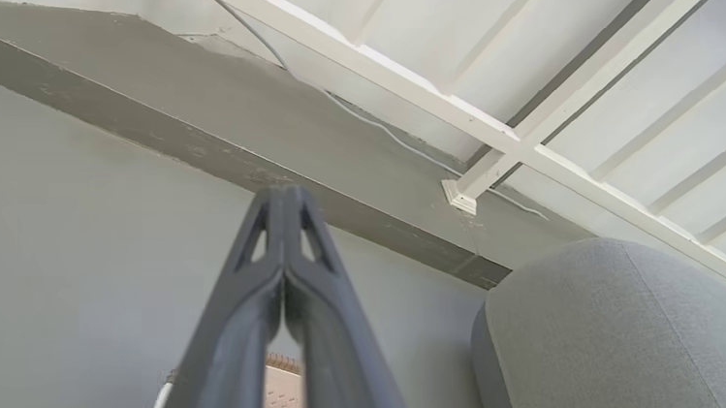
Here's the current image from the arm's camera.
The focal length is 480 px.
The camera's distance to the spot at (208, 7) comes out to 0.85 metres.
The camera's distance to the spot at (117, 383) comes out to 0.46 metres.
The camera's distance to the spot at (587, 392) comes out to 0.59 metres.
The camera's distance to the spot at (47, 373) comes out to 0.42 metres.
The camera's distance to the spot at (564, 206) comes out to 1.33 metres.
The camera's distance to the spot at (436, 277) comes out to 0.94 metres.
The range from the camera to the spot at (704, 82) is 0.94 metres.
